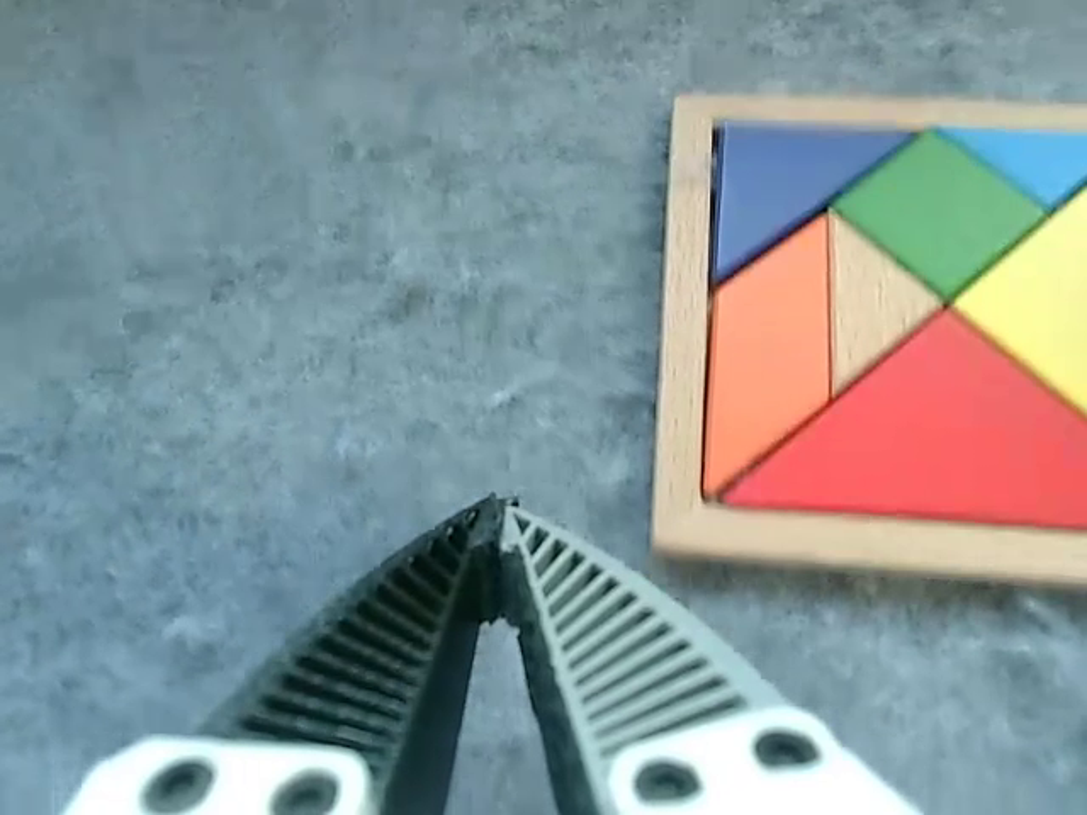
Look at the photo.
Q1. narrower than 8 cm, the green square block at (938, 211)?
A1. yes

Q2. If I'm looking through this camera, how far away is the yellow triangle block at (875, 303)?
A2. I'd say 17.3 cm.

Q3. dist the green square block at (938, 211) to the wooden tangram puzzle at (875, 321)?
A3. It comes to 3.4 cm.

